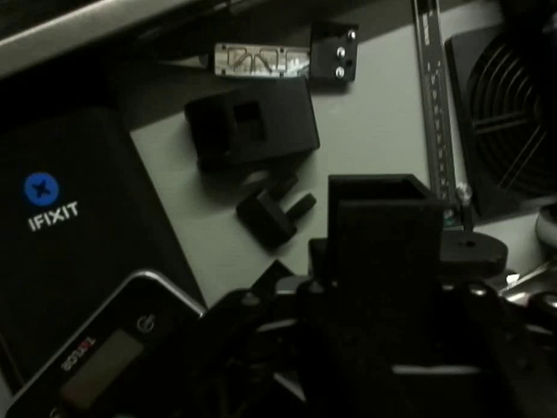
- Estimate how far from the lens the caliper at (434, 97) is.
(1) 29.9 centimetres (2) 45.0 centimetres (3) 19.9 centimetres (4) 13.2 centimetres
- 1
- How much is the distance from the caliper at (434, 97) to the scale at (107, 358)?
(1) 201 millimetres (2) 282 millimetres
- 2
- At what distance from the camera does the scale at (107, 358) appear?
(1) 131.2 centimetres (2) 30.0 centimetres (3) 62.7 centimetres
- 2
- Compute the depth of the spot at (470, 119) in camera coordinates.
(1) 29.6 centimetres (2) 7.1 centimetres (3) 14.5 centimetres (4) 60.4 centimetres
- 1
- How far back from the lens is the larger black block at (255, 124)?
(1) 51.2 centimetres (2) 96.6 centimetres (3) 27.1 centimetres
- 3
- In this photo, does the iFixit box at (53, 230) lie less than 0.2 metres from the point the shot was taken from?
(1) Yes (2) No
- 2
